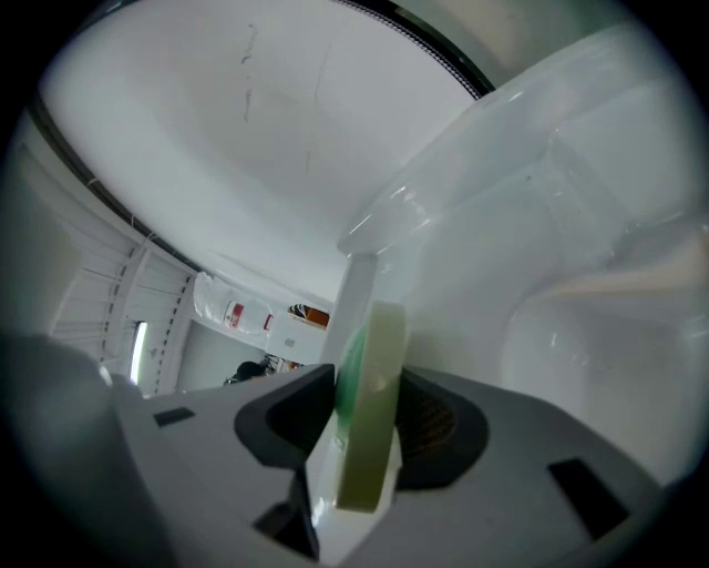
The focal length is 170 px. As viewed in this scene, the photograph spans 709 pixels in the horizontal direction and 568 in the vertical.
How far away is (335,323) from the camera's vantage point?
0.223 metres

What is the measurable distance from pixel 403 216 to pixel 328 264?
1.088 ft

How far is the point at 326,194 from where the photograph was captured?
0.746 feet

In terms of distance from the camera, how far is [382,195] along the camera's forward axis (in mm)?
186

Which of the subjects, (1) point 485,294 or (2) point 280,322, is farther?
(2) point 280,322

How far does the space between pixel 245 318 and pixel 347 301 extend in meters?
1.047

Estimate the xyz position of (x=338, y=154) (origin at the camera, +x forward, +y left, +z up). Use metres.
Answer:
(0.162, 0.025, 0.144)

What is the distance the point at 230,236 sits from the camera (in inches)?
20.12

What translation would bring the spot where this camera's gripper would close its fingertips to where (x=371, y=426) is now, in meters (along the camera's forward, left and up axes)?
(-0.037, -0.013, -0.020)

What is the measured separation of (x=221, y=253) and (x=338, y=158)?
0.973 metres

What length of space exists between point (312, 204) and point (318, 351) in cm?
106.9

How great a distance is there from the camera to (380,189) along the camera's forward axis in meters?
0.192

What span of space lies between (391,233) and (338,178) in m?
0.100

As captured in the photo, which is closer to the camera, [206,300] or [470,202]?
[470,202]

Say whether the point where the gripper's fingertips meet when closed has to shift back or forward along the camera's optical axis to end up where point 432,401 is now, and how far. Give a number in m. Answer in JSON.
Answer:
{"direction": "back", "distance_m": 0.045}

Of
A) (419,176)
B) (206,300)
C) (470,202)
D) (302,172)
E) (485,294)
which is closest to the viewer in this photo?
(485,294)

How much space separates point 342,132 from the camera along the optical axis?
0.136 meters

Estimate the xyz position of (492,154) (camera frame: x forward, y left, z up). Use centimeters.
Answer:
(8.7, -9.9, 9.5)

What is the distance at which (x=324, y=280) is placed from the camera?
0.642 meters

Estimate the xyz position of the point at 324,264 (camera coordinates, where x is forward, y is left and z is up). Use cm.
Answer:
(48.5, 10.7, 5.2)

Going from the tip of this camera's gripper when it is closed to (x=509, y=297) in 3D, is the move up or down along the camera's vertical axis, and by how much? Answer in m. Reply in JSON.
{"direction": "up", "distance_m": 0.044}

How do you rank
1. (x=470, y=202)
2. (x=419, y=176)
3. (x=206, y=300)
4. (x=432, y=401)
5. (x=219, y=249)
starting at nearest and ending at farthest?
(x=432, y=401) < (x=470, y=202) < (x=419, y=176) < (x=219, y=249) < (x=206, y=300)

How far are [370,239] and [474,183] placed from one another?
0.466 feet

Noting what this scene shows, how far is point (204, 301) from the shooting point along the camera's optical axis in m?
0.844

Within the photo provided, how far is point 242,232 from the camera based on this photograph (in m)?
0.445

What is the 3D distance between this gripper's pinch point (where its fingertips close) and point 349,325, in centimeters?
10.2
